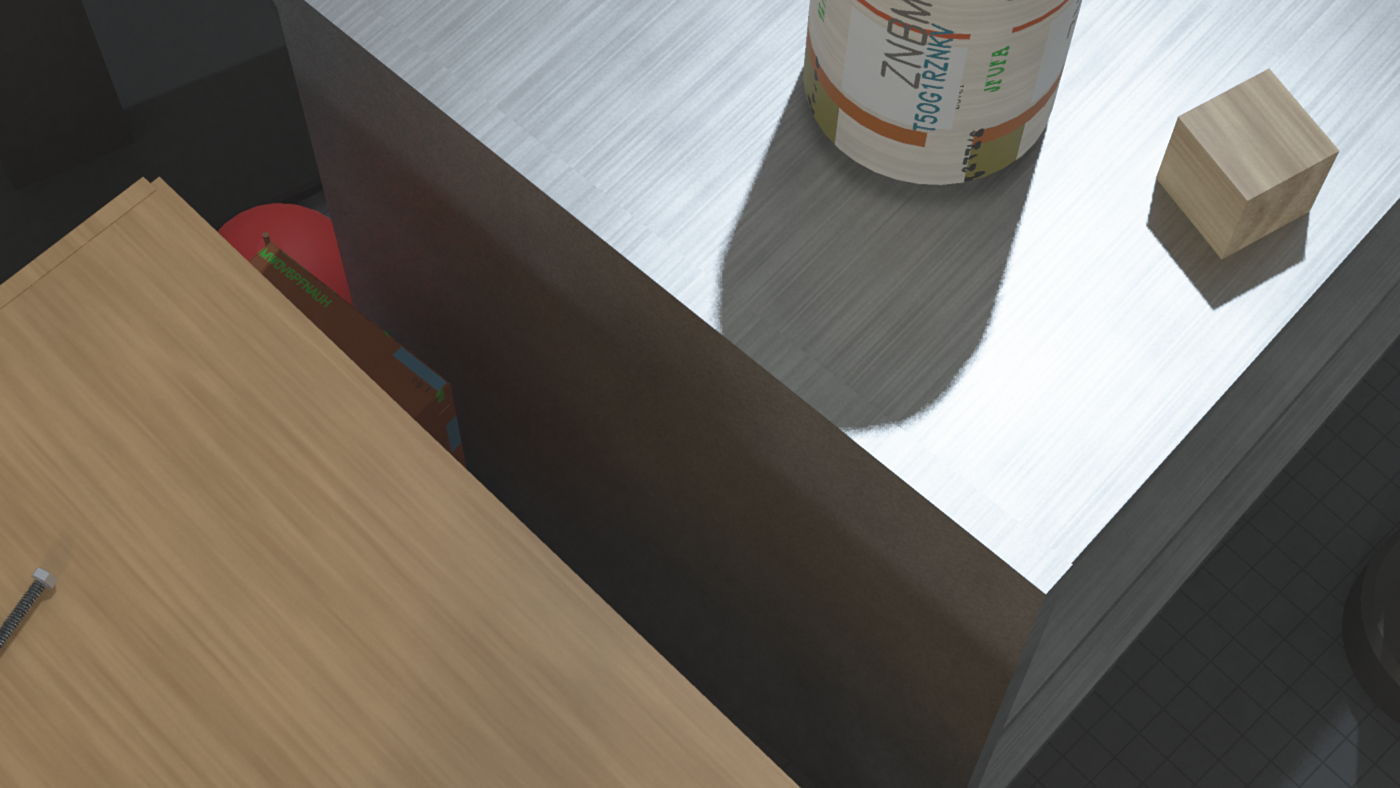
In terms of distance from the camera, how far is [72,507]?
0.621 m

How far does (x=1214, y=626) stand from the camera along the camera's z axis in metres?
0.903

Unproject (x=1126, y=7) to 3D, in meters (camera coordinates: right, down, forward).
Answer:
(0.128, -0.116, 0.677)

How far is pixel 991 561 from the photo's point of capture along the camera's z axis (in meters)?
0.602

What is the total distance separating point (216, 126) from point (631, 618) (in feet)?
0.962

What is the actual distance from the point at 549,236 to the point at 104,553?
0.513 feet

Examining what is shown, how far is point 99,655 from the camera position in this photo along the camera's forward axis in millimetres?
602

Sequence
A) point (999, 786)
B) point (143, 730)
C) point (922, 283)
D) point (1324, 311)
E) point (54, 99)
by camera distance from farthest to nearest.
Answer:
point (54, 99), point (999, 786), point (1324, 311), point (922, 283), point (143, 730)

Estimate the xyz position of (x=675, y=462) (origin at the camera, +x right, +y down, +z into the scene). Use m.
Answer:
(-0.008, 0.022, 0.726)

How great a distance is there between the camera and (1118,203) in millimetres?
646

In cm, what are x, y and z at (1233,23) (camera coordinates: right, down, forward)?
(15.9, -11.1, 67.5)

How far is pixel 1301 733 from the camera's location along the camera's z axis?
88.4 centimetres

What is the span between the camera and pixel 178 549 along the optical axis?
61.6 centimetres

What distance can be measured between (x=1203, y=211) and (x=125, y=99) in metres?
0.541

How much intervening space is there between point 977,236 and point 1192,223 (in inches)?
2.43

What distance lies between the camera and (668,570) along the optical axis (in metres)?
0.813

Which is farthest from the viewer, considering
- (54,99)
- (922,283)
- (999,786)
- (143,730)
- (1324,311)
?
(54,99)

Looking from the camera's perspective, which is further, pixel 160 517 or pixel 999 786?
pixel 999 786

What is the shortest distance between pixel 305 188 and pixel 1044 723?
387 mm

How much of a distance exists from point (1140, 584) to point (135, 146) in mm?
467

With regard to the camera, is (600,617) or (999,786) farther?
(999,786)

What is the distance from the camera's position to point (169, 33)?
101.3 centimetres

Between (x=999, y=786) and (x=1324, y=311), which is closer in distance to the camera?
(x=1324, y=311)
